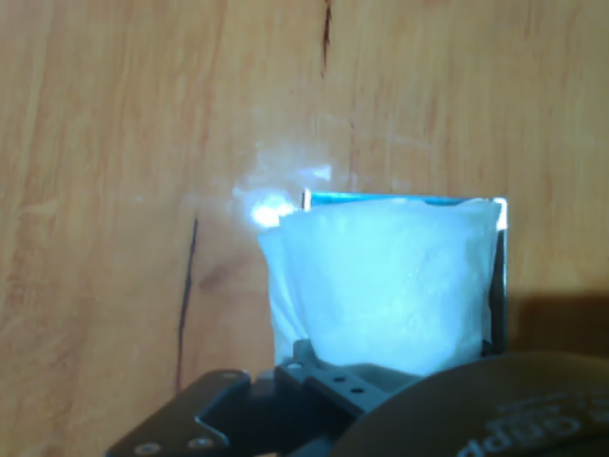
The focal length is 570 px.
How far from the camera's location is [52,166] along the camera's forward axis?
32.7cm

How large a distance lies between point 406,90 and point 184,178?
5.08 inches

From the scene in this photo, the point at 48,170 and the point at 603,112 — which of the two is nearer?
the point at 603,112

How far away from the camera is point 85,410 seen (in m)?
0.319

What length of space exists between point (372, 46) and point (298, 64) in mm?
40

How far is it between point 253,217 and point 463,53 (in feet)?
0.458

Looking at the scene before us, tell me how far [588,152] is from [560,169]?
0.051 feet

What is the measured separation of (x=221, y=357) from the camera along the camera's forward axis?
12.22 inches

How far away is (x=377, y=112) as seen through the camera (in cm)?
30.5

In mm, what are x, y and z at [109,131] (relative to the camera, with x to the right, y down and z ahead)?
(-110, -55, 323)

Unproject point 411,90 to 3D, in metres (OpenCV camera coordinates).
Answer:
(0.056, -0.072, 0.303)

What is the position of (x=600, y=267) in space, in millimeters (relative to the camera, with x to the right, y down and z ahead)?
(147, 19, 288)

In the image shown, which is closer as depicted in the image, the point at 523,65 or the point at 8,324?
the point at 523,65

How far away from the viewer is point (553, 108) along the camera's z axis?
0.965 feet

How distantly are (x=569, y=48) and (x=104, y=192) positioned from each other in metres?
0.258

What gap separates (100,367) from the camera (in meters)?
0.319

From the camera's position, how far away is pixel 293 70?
0.311 metres

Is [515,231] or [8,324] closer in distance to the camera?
[515,231]

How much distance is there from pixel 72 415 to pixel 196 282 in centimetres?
10.3

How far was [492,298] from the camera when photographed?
292 millimetres

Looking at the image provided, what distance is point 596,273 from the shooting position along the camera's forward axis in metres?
0.288
